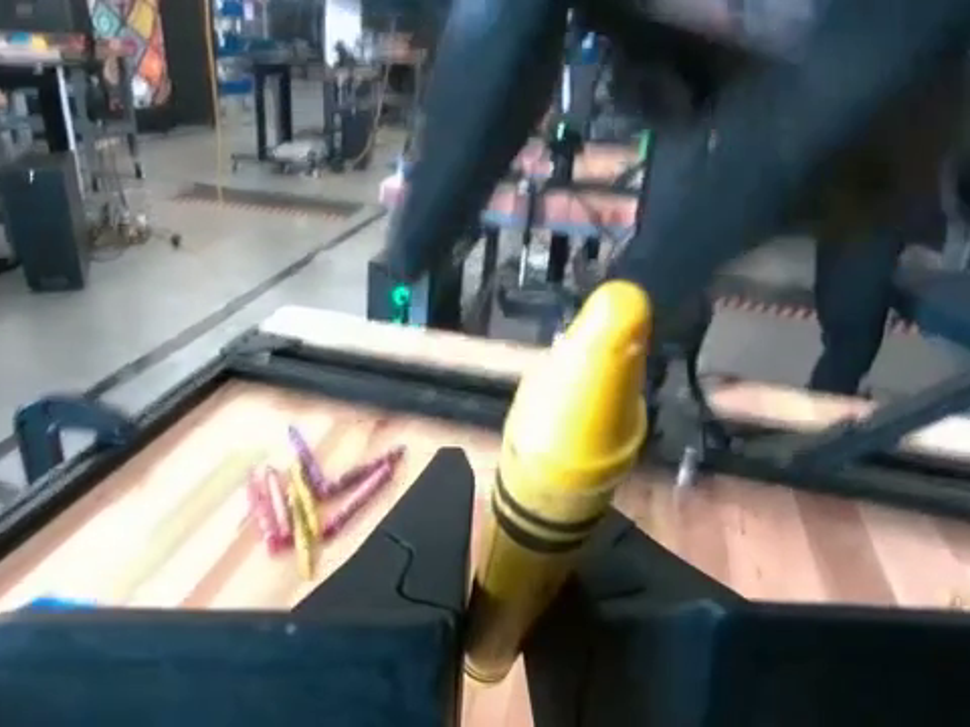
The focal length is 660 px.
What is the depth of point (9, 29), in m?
3.518
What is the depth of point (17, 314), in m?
2.909
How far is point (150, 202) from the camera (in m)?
4.774
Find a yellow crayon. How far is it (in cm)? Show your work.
Position in the image: (574, 421)
Opposite edges: (499, 462), (609, 502)
Span in pixels = sqrt((609 - 499)**2 + (502 - 462)**2) = 117 px
True span ~ 1.0 cm
Distance from the camera = focal length * true span / span in pixels = 660 * 1.0 / 117 = 5.6 cm
